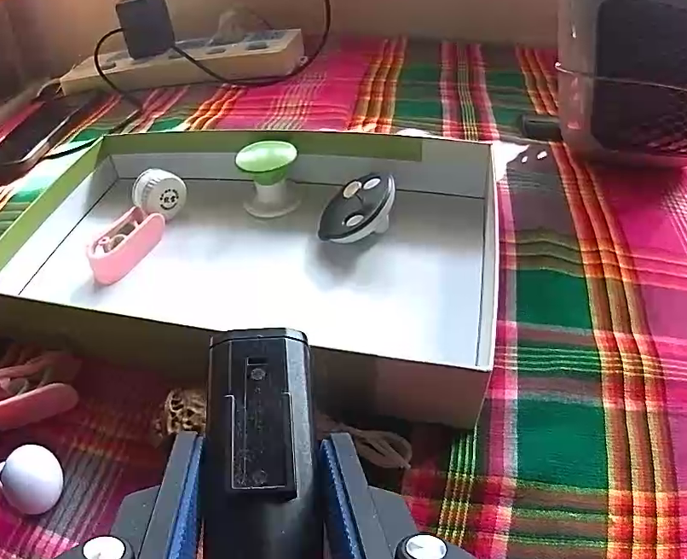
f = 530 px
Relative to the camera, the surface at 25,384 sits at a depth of 18.7cm.
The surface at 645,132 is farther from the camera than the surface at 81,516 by 12.3cm.
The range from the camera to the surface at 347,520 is 8.6cm.
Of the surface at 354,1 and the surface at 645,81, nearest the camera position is the surface at 645,81.
